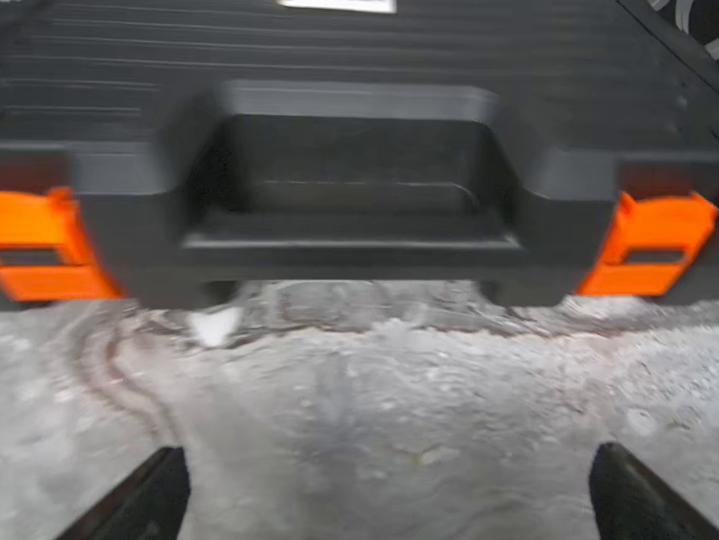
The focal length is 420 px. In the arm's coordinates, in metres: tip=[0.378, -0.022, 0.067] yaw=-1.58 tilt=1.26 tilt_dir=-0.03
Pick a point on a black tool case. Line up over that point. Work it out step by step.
Black tool case: at (252, 139)
Where the gripper would land: (385, 537)
Gap right in the picture ≈ -0.061 m
Gap up in the picture ≈ 0.116 m
Picture right, in the arm's axes = (cos(yaw), sin(yaw)) = (cos(-1.58), sin(-1.58)) = (-0.009, -1.000)
Picture up, in the arm's axes = (-sin(yaw), cos(yaw)) = (1.000, -0.009)
Move = gap right · picture right + gap up · picture up = -0.061 · (-0.009, -1.000) + 0.116 · (1.000, -0.009) = (0.117, 0.060) m
New position = tip + move = (0.378, -0.022) + (0.117, 0.060) = (0.495, 0.038) m
Distance to move = √(0.117² + 0.060²) = 0.131 m
Lined up before moving (within 0.02 m)? 0.131 ≥ 0.02, so no
